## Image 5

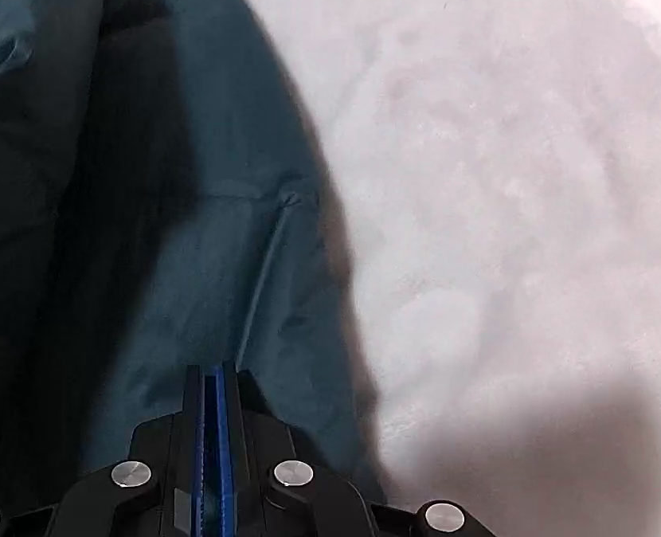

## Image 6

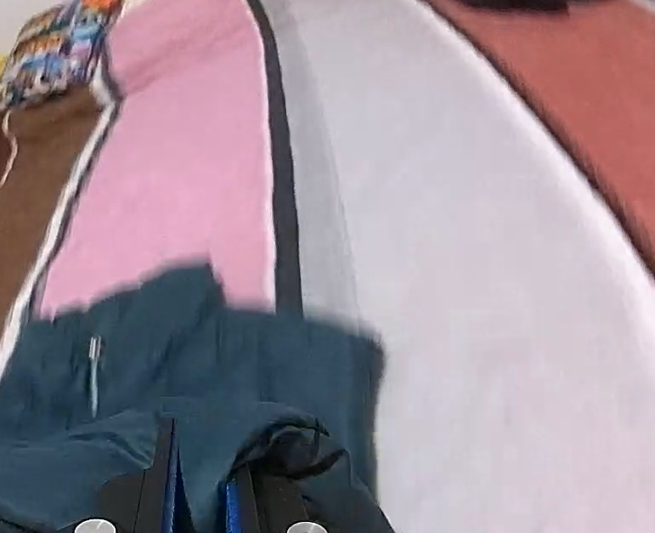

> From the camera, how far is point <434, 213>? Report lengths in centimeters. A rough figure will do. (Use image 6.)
roughly 46cm
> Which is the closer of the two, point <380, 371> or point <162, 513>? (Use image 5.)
point <162, 513>
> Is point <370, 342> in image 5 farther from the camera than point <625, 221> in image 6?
no
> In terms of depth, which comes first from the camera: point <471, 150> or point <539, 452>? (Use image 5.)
point <539, 452>
